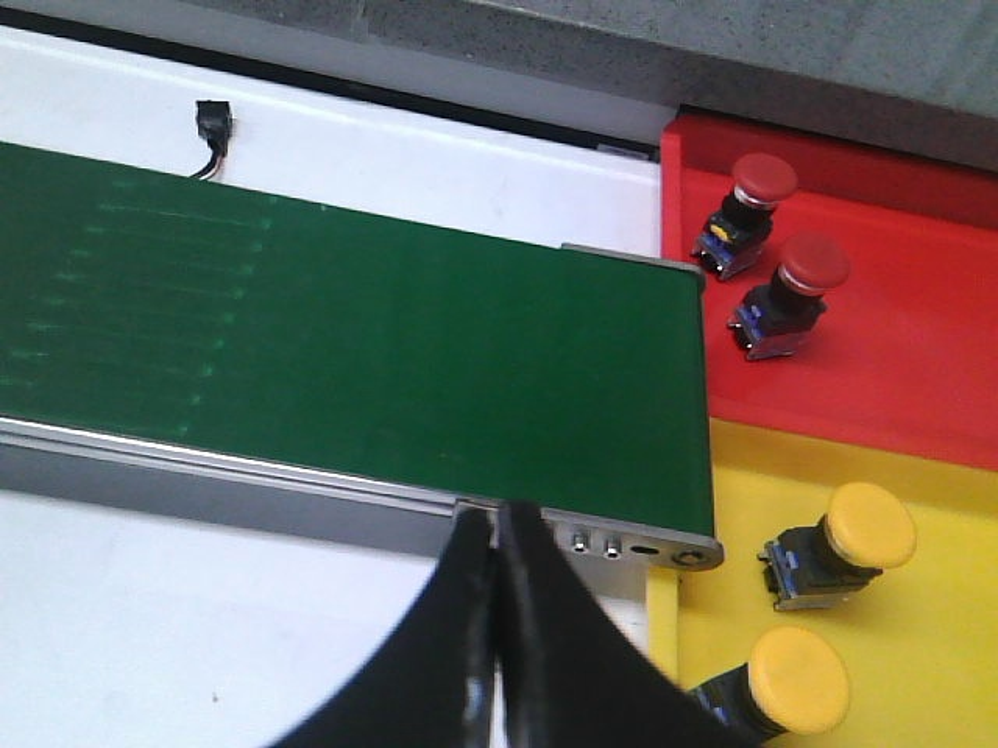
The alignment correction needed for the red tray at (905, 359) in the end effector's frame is 24.8 centimetres to the right and 9.8 centimetres down.
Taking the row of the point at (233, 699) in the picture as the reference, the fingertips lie above it.
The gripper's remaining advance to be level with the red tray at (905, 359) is 35.1 centimetres.
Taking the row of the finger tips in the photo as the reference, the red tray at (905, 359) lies above it.
